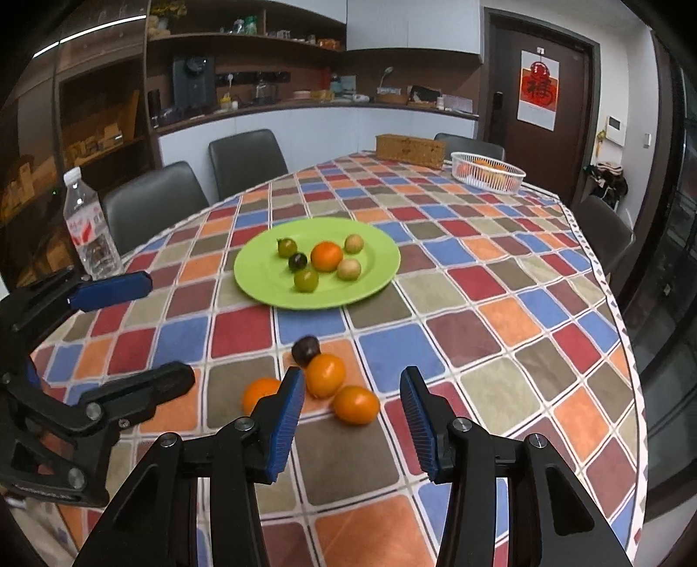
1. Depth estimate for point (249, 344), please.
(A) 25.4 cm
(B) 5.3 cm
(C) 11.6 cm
(A)
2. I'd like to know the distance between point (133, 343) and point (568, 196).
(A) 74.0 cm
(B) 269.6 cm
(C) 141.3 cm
(B)
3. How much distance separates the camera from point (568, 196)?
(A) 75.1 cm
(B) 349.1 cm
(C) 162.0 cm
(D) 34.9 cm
(C)
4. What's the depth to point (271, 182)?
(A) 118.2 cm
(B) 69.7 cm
(B)
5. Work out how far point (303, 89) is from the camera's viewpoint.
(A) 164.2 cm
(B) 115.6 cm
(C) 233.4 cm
(A)
